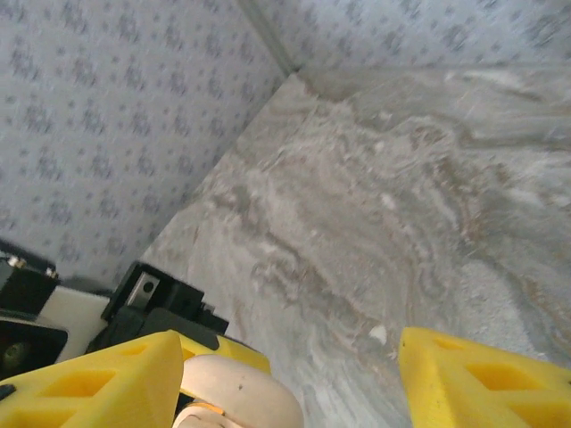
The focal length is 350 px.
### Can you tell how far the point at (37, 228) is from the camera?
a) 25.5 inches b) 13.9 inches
a) 25.5 inches

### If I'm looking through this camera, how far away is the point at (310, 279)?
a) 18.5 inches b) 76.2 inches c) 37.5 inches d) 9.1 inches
a) 18.5 inches

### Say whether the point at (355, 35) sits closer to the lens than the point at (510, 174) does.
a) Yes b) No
b) No

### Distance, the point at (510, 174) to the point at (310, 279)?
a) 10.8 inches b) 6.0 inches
a) 10.8 inches

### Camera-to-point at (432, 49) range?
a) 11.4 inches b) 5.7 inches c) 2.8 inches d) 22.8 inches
d) 22.8 inches

